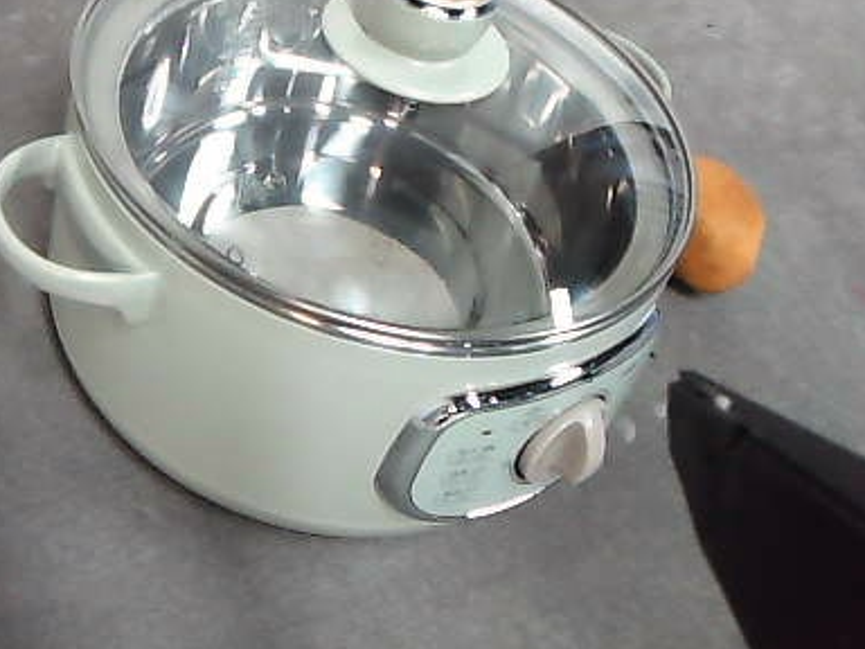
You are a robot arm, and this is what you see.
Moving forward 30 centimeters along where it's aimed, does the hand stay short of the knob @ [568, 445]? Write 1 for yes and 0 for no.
0
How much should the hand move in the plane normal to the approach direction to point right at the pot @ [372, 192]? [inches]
Aligning the claw with the pot @ [372, 192] in the end effector's frame takes 0.9 inches to the right and 3.9 inches down.
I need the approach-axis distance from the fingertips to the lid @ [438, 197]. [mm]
Something like 345 millimeters.
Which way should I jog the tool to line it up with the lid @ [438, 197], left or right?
Looks like right.
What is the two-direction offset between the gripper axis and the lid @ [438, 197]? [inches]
The in-plane displacement from the gripper axis to the lid @ [438, 197] amounts to 2.1 inches to the right and 3.8 inches down.
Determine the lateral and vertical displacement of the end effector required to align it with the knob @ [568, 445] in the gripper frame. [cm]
The gripper should go 8.2 centimeters to the right and 12.7 centimeters down.
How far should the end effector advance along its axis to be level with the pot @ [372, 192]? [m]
Around 0.360 meters to go.
